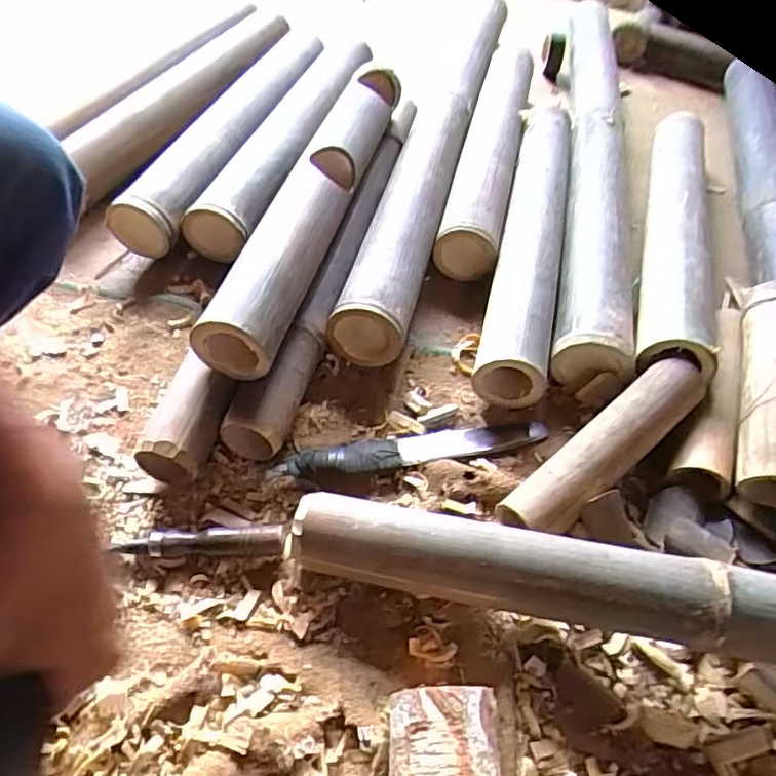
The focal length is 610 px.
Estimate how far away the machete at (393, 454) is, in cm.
59.3
